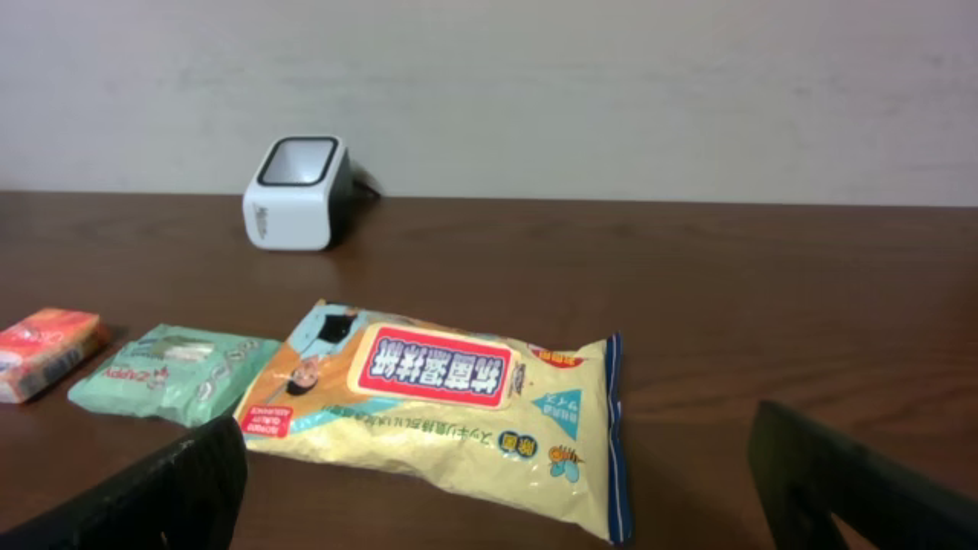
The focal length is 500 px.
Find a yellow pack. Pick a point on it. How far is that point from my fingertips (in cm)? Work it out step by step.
Where the fingertips would meet: pixel (483, 455), depth: about 9.5 cm
Yellow pack: pixel (480, 413), depth: about 25.4 cm
Ahead = object depth - fingertip depth = 25.4 - 9.5 = 15.9 cm
Right of the fingertips: about -0.2 cm
Down from the fingertips: about 3.7 cm
Distance = sqrt(ahead^2 + right^2 + down^2) = sqrt(15.9^2 + (-0.2)^2 + 3.7^2) = 16.3 cm
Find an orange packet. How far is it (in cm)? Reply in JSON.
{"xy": [46, 344], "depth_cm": 34.2}
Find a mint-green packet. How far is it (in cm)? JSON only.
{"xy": [178, 375], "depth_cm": 30.4}
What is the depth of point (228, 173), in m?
0.62
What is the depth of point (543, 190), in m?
0.59
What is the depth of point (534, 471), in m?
0.23
